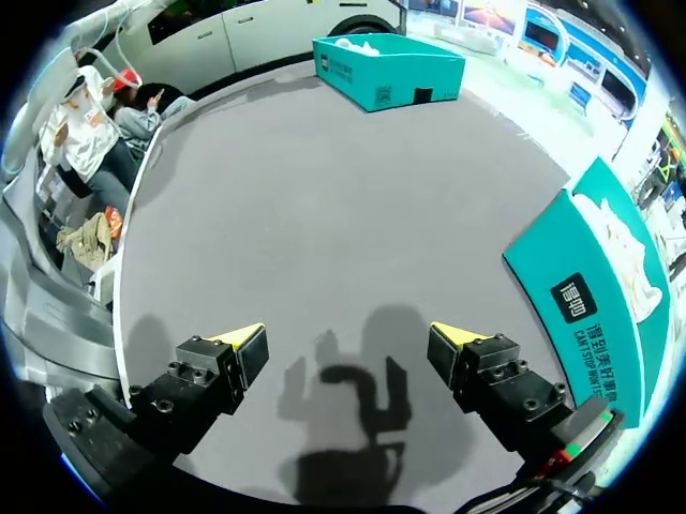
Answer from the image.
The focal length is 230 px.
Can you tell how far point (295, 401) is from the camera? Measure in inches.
approximately 7.8 in
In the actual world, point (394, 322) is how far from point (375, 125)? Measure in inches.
approximately 14.8 in
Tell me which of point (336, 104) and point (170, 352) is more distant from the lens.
point (336, 104)
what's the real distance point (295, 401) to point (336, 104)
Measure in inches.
approximately 22.8 in
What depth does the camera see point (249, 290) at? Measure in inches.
approximately 10.3 in
